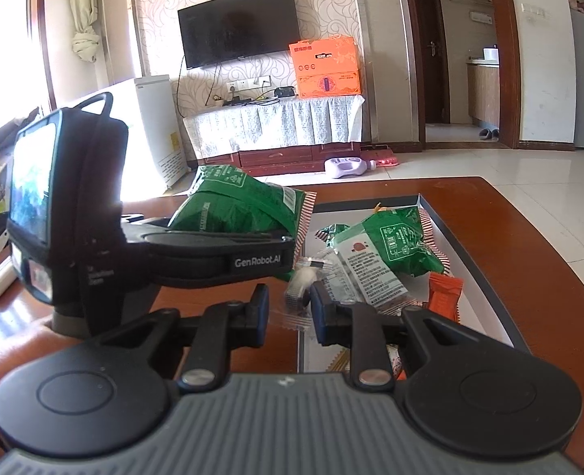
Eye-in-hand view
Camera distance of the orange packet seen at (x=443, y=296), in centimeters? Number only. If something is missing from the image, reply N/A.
23.0
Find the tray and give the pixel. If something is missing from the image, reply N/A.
(x=469, y=283)
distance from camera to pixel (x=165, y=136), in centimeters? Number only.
210.5
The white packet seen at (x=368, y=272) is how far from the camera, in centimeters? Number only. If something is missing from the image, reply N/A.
24.6
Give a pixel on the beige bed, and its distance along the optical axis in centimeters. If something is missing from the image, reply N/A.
N/A
